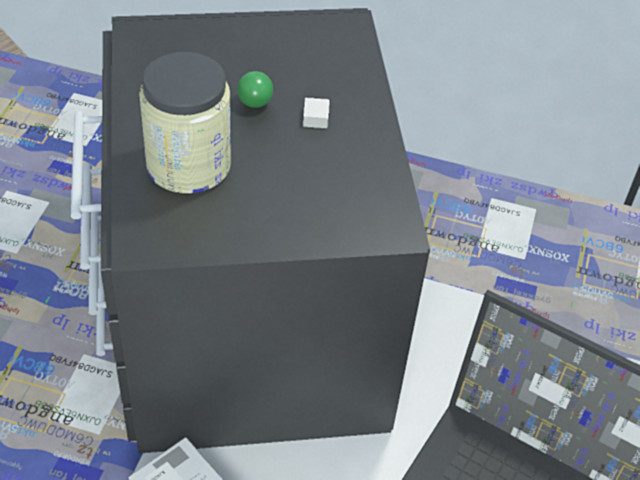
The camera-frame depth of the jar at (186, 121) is 1.0 metres.
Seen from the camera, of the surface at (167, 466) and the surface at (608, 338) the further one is the surface at (608, 338).
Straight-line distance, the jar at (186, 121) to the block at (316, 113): 0.2 metres.
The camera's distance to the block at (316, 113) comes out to 1.2 metres.
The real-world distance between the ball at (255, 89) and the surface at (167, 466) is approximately 0.4 metres.
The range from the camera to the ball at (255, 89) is 1.2 metres.
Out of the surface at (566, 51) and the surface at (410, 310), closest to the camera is the surface at (410, 310).
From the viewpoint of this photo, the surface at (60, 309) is 1.4 metres away.
